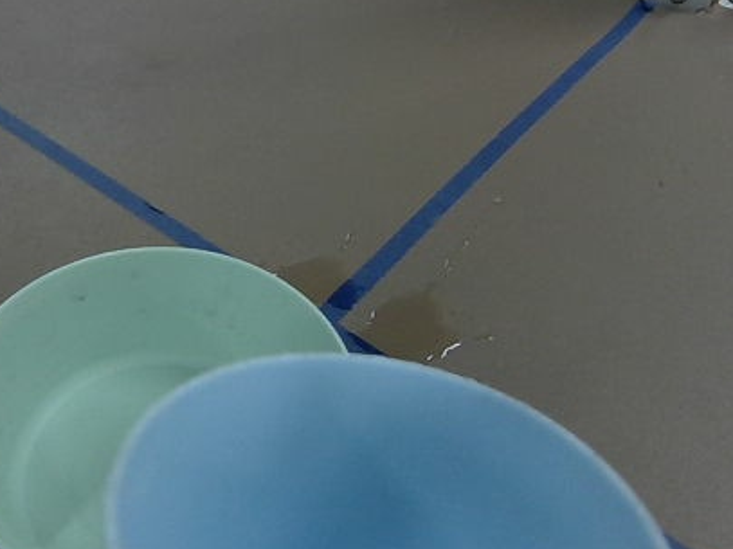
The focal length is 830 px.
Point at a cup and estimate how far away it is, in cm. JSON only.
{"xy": [355, 503], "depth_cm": 16.0}
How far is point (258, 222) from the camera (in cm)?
36.8
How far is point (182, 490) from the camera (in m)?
0.145
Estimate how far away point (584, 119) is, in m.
0.443
